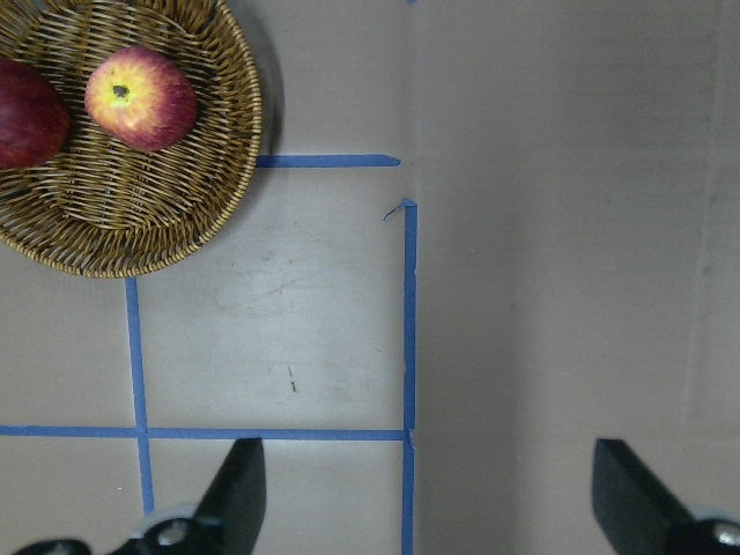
Query: need distance the surface at (505, 35) to the basket at (231, 174)
Reply in plain English.
Result: The distance of the surface at (505, 35) from the basket at (231, 174) is about 23.7 centimetres.
Query: need distance the surface at (244, 97) to the surface at (424, 112)
Reply in plain English.
Result: The distance of the surface at (244, 97) from the surface at (424, 112) is about 13.9 centimetres.
Query: need distance the surface at (22, 531) to the surface at (545, 412)
Reply in plain English.
Result: The distance of the surface at (22, 531) from the surface at (545, 412) is about 49.3 centimetres.
Query: need distance the surface at (13, 468) to the surface at (244, 394)
Reply in plain English.
Result: The distance of the surface at (13, 468) from the surface at (244, 394) is about 22.9 centimetres.
Query: In this picture, how far from the camera is the basket at (231, 174)? Reply in plain English.
Result: The camera is separated from the basket at (231, 174) by 41.7 centimetres.
Query: Given the surface at (505, 35) and the surface at (22, 531), return the one closer to the camera. Reply in plain English.
Result: Looking at the surface at (505, 35) and the surface at (22, 531), what sits nearer the lens is the surface at (505, 35).
Query: Say whether the surface at (244, 97) sits closer to the lens than the surface at (244, 394) does.
Result: Yes
